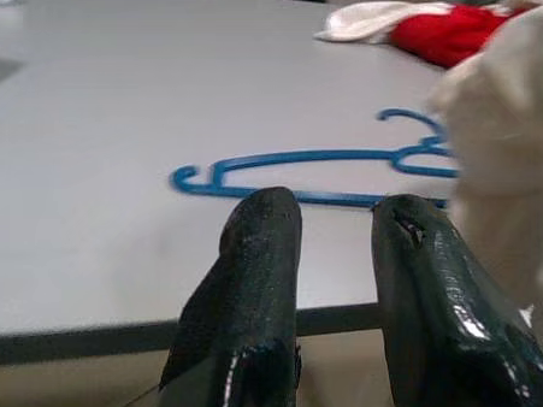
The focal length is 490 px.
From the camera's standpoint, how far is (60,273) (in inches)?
8.18

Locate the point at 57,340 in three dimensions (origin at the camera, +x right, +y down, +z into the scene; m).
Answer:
(-0.077, 0.050, 0.185)

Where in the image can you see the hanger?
[305,176]

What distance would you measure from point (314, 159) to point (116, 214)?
0.447 feet

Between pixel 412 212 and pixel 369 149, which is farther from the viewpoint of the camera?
pixel 369 149

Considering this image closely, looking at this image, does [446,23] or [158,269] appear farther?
[446,23]

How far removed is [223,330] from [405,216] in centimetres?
3.8

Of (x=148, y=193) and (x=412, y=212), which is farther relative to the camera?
(x=148, y=193)

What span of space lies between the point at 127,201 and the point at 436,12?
22.16 inches

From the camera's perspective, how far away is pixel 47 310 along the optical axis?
19.1 cm

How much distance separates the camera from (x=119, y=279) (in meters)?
0.209

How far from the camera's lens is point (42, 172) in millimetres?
271

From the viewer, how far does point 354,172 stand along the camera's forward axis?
1.044 ft

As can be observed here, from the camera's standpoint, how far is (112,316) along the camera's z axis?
19.2cm

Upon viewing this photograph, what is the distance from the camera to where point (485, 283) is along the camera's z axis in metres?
0.067

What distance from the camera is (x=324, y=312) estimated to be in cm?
20.5

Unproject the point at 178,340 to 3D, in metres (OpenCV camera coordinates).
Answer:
(-0.012, 0.018, 0.067)

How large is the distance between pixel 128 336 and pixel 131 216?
7.3 centimetres
